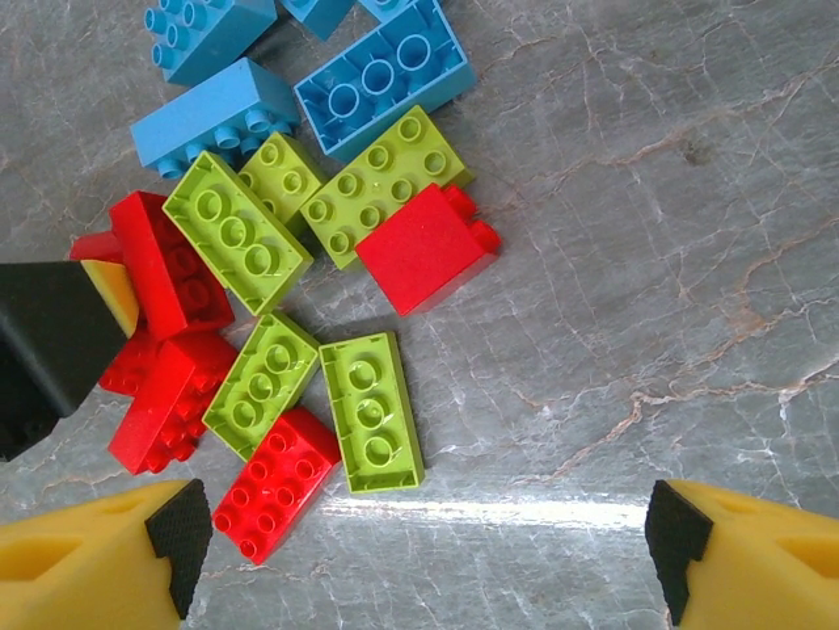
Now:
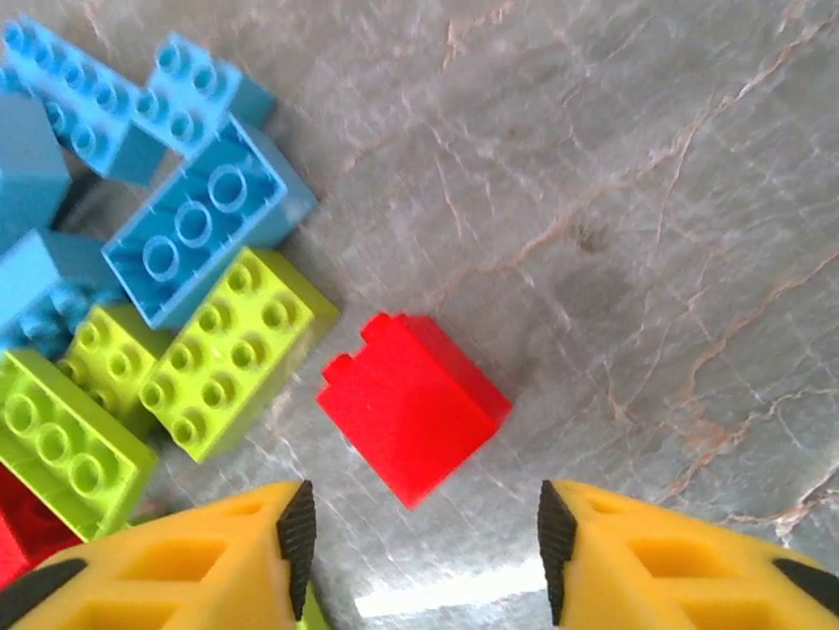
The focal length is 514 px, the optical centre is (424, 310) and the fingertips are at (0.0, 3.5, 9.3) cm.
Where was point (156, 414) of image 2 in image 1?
[313, 226]
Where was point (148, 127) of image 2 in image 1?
out of view
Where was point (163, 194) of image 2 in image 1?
[357, 47]
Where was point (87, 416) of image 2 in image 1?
[266, 216]
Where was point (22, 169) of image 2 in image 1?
[248, 2]
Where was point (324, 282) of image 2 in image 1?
[465, 149]
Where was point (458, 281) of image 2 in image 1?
[578, 168]
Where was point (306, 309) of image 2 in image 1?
[459, 163]
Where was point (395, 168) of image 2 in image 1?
[547, 66]
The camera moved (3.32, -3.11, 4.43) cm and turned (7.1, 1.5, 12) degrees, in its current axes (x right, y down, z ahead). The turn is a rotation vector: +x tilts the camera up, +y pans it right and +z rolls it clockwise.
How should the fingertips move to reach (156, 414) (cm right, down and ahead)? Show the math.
In image 1: (313, 226)
Lens distortion: small
Without the rotation = (313, 226) rotated by (-7.1, -1.5, -12) degrees = (292, 316)
Shift in x = 292 - 156 = 136 px
Pixels from centre = 292 - 424 = -132 px
Depth = (focal length * move right - pixels from centre * move ahead) / shift = (514 * 3.32 - (-132) * 4.43) / 136 = (1706.48 - (-584.76)) / 136 = 2291.24 / 136 = 16.8 cm
Right of the camera = (x - centre x) * depth / focal length = (156 - 424) * 16.8 / 514 = -8.8 cm
Down from the camera = (y - centre y) * depth / focal length = (414 - 310) * 16.8 / 514 = 3.4 cm
Offset = (right, down, depth) - fingertips = (-8.8, 3.4, 16.8) - (0.0, 3.5, 9.3) = (-8.8, -0.1, 7.5) cm
Is that point where the fingertips would close? no
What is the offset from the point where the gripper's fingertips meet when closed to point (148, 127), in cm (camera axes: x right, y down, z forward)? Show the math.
In image 1: out of view, so can't triangulate
Estimated depth ≈ 16.6 cm
Right of the camera = (x - centre x) * depth / focal length = (148 - 424) * 16.6 / 514 = -8.9 cm
Down from the camera = (y - centre y) * depth / focal length = (127 - 310) * 16.6 / 514 = -5.9 cm
Offset = (right, down, depth) - fingertips = (-8.9, -5.9, 16.6) - (0.0, 3.5, 9.3) = (-8.9, -9.4, 7.3) cm
Is that point where the fingertips would close? no
